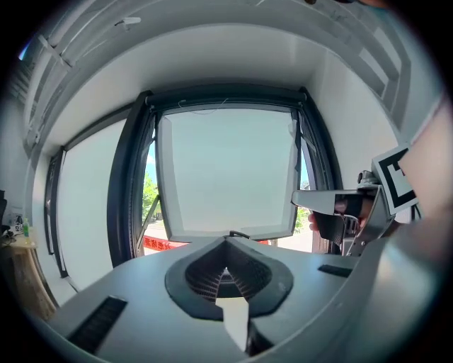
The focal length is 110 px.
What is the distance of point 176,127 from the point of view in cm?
52.9

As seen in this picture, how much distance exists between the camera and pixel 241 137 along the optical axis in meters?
0.54

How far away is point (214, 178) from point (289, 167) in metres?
0.43

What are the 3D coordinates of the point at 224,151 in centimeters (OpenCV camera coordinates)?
(-1.6, -15.7, 55.1)

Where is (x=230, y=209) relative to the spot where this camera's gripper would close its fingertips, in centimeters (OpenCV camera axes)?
(1.5, 10.8, 48.1)

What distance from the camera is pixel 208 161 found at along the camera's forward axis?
0.56 meters

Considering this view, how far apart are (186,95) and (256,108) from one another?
0.37 metres

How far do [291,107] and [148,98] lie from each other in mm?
744

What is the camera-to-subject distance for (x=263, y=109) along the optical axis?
51.9 cm

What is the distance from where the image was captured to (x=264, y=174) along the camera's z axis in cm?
56.8

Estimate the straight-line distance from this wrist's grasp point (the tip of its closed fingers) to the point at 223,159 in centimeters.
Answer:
47.8

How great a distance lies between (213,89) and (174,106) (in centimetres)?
20.6

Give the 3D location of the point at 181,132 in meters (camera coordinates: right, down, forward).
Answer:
(-0.252, -0.270, 0.534)

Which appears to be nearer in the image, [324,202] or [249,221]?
[324,202]

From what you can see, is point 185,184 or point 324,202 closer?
point 324,202

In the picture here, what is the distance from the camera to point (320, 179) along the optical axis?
1.325 feet

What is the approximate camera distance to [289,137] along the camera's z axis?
54.0 cm

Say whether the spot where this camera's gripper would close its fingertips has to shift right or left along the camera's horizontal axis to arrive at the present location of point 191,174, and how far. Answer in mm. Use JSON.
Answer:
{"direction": "left", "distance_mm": 202}

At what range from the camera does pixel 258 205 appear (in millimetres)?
590

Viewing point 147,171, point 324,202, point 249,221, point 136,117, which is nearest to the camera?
point 324,202

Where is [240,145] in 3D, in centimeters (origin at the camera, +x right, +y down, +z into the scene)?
(7.4, -18.8, 54.9)

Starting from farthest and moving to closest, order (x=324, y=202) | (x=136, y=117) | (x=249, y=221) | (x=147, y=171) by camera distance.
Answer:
(x=249, y=221) > (x=147, y=171) > (x=136, y=117) > (x=324, y=202)

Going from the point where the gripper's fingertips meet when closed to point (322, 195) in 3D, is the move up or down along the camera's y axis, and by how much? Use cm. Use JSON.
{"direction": "up", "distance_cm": 3.3}

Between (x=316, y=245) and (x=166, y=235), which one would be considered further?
(x=166, y=235)

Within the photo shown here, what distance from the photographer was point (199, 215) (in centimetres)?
59.4

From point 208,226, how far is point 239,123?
0.61 m

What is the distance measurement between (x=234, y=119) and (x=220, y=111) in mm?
90
